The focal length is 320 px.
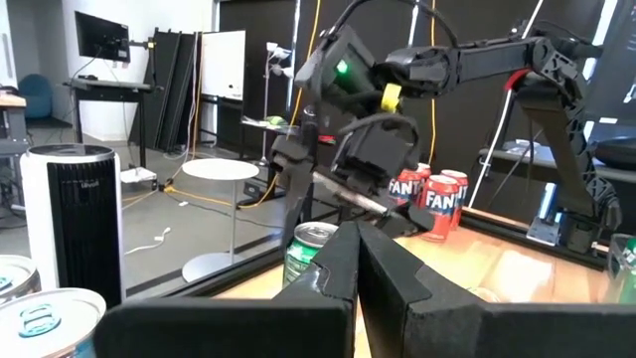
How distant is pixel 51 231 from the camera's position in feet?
2.111

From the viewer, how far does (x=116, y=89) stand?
2827 mm

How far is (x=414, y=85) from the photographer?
343 millimetres

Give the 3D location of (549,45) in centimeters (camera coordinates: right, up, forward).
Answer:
(29.7, 17.8, 41.4)

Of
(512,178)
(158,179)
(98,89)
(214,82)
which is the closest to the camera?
(512,178)

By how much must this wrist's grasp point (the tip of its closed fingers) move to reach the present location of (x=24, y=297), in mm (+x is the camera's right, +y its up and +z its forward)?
(-157, -38, 48)

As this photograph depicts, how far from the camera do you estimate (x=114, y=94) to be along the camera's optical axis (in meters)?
2.835

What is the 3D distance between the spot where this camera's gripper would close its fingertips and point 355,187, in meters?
0.217

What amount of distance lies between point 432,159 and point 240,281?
277.0cm

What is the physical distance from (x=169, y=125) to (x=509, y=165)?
181.06 inches

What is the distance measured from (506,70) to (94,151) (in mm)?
786

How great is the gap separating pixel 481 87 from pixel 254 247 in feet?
7.176

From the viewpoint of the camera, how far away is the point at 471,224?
2.449 feet

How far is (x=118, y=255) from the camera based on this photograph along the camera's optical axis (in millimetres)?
759

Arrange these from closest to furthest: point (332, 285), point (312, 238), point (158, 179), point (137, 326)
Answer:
1. point (137, 326)
2. point (332, 285)
3. point (312, 238)
4. point (158, 179)

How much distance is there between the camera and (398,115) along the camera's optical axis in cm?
35.4

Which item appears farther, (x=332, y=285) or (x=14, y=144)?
(x=14, y=144)

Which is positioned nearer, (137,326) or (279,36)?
(137,326)

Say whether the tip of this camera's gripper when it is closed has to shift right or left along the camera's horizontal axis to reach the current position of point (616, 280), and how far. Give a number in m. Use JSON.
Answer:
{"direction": "right", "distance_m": 0.362}

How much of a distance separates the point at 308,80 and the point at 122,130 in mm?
4701

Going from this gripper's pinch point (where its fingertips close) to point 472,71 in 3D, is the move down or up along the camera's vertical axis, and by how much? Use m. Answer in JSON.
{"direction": "up", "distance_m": 0.151}

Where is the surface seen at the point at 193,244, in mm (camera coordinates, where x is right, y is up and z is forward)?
(-914, -443, 2293)

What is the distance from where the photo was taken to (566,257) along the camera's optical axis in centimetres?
62.4

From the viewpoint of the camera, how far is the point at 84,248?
67.7 cm

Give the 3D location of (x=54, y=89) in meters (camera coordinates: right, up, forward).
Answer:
(-3.742, 1.293, 4.456)

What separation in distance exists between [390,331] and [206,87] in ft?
16.263

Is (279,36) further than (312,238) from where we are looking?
Yes
